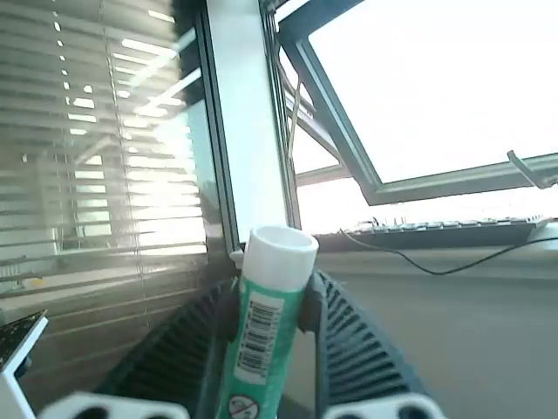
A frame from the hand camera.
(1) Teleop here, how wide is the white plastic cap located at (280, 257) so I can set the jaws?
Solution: Looks like 2.1 cm.
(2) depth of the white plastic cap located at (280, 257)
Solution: Close to 11.5 cm.
